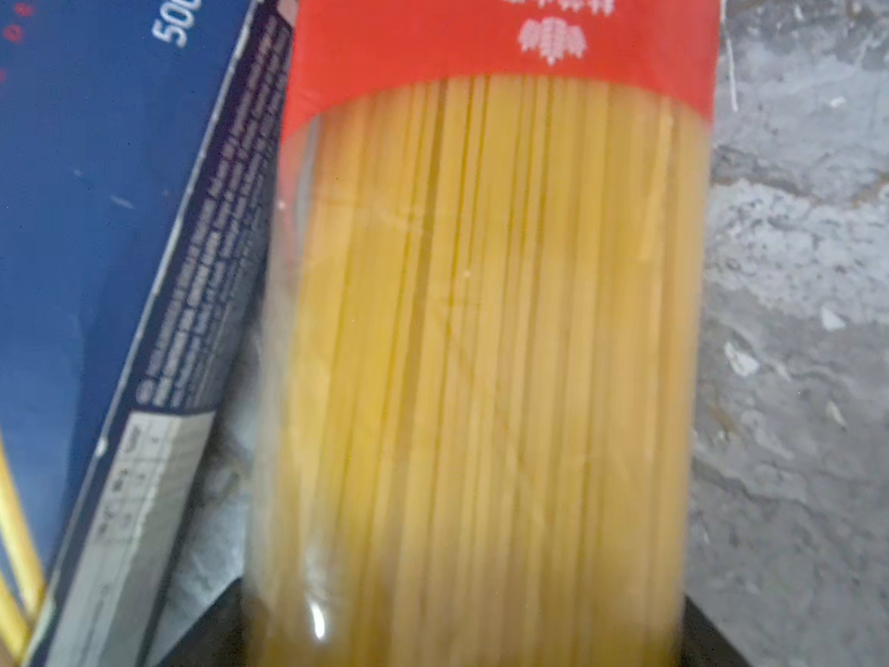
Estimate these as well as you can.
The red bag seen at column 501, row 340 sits 5 cm from the gripper's fingertips.
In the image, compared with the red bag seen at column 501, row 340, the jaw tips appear lower.
